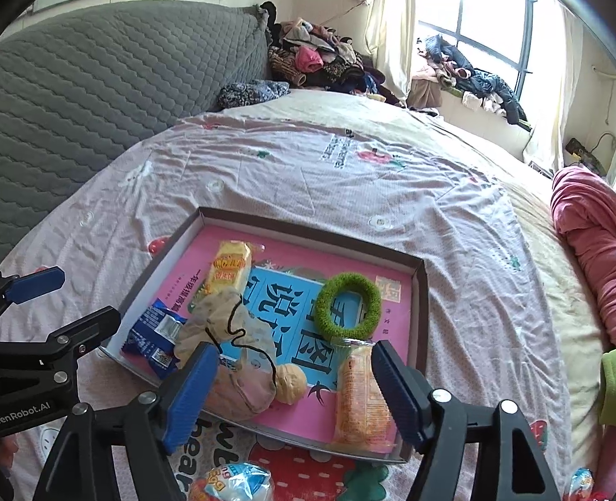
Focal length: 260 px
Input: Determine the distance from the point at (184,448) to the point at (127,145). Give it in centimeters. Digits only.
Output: 77.9
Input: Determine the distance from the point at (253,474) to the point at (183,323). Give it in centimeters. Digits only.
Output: 14.5
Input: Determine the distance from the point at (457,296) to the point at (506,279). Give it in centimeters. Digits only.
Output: 12.5
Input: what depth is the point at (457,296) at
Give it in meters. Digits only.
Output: 0.279
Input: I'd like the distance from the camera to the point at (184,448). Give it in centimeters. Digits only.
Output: 14.9
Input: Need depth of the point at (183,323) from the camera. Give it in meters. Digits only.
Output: 0.207
